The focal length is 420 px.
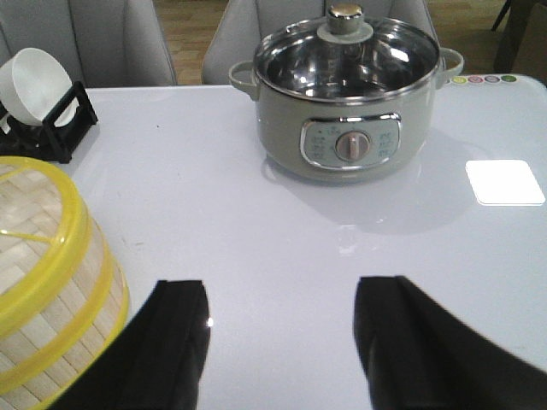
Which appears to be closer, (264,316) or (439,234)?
(264,316)

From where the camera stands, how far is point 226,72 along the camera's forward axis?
843mm

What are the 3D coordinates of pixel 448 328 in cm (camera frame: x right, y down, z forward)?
(3.5, 2.6, 8.3)

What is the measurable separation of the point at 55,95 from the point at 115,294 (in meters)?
0.404

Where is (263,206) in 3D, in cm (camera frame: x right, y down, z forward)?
(-0.9, 1.5, 55.9)

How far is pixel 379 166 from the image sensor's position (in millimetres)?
531

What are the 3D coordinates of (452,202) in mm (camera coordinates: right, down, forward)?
(233, 9, 543)

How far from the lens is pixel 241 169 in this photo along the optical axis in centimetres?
61.9

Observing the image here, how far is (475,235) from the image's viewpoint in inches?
19.70

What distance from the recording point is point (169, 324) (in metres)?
0.091

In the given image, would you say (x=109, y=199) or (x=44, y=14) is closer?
(x=109, y=199)

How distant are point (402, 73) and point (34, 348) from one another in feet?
1.576

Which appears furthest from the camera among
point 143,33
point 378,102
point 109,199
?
point 143,33

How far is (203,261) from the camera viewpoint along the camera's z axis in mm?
496

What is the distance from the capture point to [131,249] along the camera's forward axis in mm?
519

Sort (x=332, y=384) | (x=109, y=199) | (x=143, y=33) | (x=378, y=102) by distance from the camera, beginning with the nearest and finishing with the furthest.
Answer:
(x=332, y=384) → (x=378, y=102) → (x=109, y=199) → (x=143, y=33)

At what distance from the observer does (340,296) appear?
0.447 m

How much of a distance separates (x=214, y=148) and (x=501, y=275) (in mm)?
426

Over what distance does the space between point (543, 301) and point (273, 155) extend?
349mm

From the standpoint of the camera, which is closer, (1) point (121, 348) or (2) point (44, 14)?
(1) point (121, 348)

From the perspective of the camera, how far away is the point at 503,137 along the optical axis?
0.632 m

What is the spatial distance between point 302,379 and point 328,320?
6.5 centimetres

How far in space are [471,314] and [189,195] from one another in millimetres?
373
